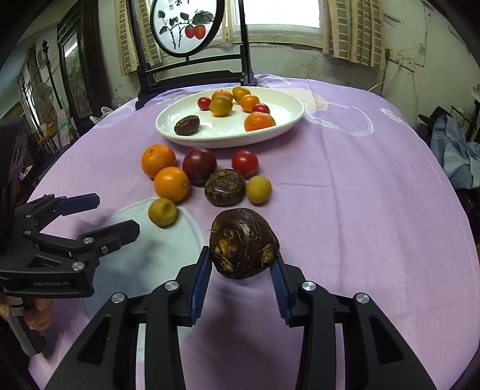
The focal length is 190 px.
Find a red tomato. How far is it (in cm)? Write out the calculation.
Position in the image: (244, 160)
Edge pixels: (234, 154), (257, 171)
Span in the image = sqrt((257 - 234)**2 + (171 - 154)**2) = 29 px
Physical span ~ 3.1 cm
Depth = focal length * physical span / span in the image = 190 * 3.1 / 29 = 20.3 cm
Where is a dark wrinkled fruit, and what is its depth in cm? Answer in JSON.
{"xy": [244, 243], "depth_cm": 9.6}
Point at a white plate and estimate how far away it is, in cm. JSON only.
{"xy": [282, 103], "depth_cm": 31.2}
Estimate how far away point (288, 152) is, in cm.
23.4
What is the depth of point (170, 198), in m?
0.17
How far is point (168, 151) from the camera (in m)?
0.21
